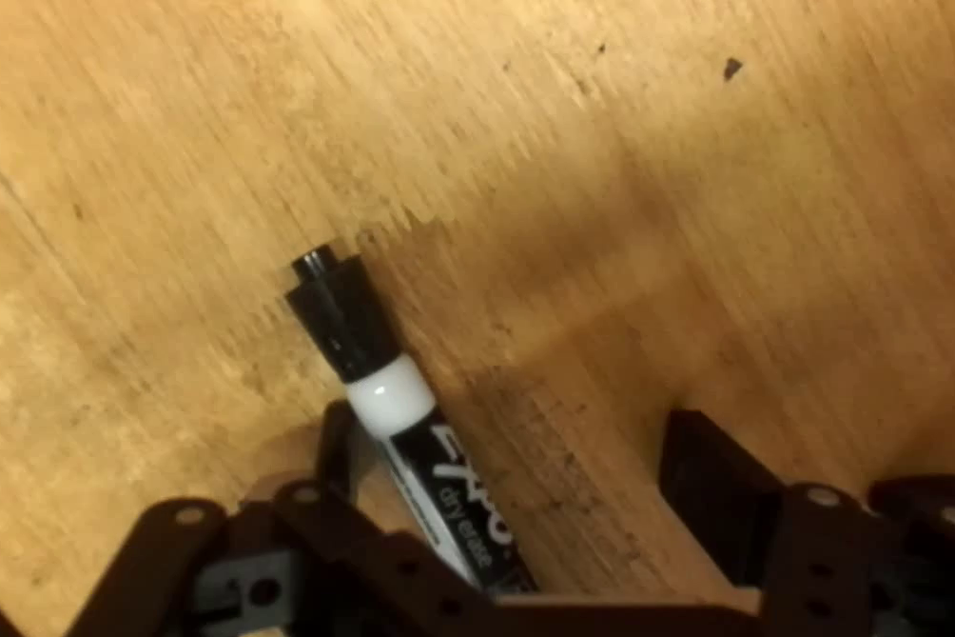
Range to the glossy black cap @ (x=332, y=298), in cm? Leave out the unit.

14.2

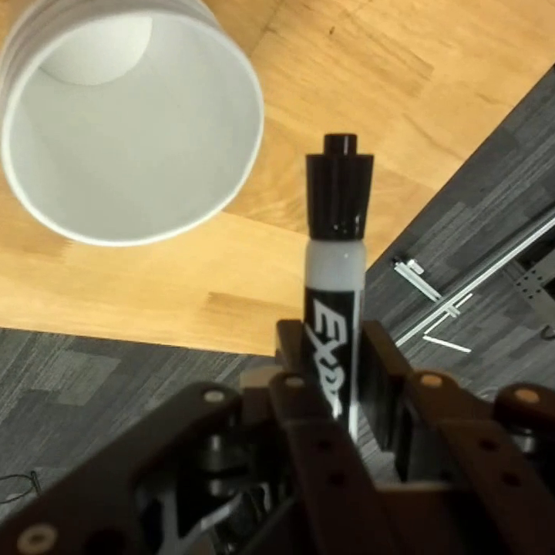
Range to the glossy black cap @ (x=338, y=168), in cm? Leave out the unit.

15.4

